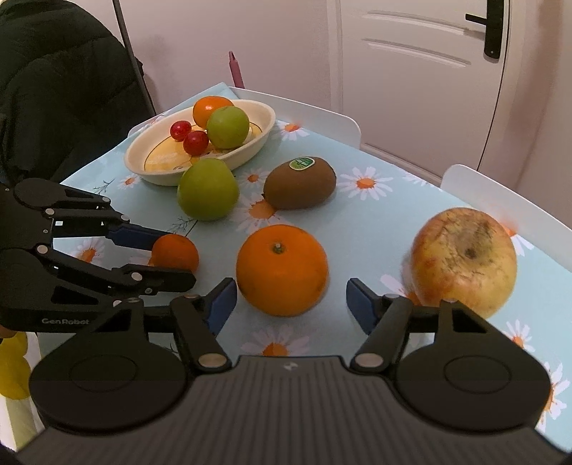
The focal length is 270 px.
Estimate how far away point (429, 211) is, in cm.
21.6
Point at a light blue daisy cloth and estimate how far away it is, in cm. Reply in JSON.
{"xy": [366, 228], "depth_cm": 21.2}
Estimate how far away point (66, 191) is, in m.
0.151
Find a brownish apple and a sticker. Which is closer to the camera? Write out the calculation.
Brownish apple: pixel (463, 255), depth: about 12.1 cm
Sticker: pixel (300, 164), depth: about 22.2 cm
Depths: 12.1 < 22.2
Closer: brownish apple
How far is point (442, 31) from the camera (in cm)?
69.0
